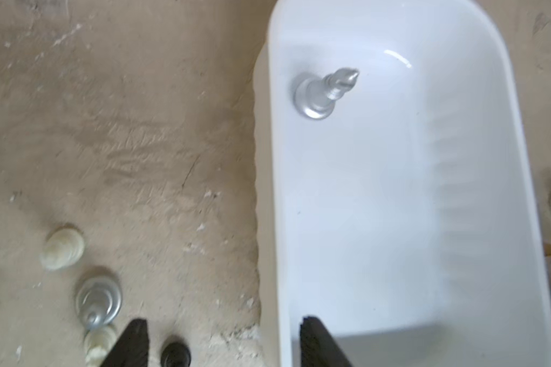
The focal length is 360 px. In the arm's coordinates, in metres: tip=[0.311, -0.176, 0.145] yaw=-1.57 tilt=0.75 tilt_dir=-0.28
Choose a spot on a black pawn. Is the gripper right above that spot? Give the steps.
Black pawn: pixel (176, 359)
Going straight down, the gripper lands at: (173, 277)
Gap right in the picture ≈ 0.002 m
Gap up in the picture ≈ -0.040 m
Picture right, in the arm's axes = (cos(yaw), sin(yaw)) = (cos(-1.57), sin(-1.57)) = (0.001, -1.000)
Picture up, in the arm's axes = (-sin(yaw), cos(yaw)) = (1.000, 0.001)
Move = gap right · picture right + gap up · picture up = 0.002 · (0.001, -1.000) + (-0.040) · (1.000, 0.001) = (-0.040, -0.002) m
Target = tip + move = (0.311, -0.176) + (-0.040, -0.002) = (0.271, -0.178) m
Length of the move = √((-0.040)² + (-0.002)²) = 0.040 m
Lined up (within 0.02 m)? 0.040 ≥ 0.02, so no
